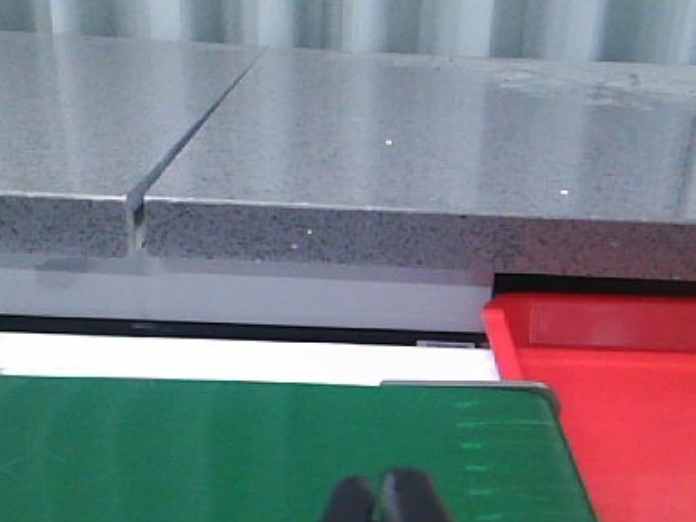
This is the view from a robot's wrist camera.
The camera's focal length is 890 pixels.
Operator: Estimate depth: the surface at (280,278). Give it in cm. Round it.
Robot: Roughly 55 cm from the viewpoint.
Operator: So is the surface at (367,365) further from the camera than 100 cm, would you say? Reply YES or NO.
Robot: NO
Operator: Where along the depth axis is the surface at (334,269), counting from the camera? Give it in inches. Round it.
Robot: Approximately 21 in.
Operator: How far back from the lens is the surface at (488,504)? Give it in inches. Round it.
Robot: I'd estimate 12 in.
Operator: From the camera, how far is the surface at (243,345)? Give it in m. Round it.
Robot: Close to 0.56 m.
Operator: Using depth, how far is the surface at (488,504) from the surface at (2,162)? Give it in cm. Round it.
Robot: About 41 cm apart.
